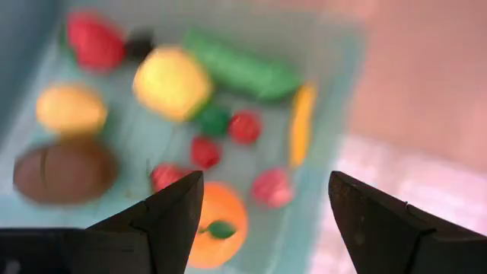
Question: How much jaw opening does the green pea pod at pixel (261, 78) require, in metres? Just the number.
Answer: 0.027

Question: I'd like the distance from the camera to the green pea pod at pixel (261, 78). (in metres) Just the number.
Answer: 0.181

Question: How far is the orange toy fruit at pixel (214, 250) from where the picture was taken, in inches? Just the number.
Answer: 5.5

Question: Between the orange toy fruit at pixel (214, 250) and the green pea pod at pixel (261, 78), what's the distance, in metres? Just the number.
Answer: 0.119

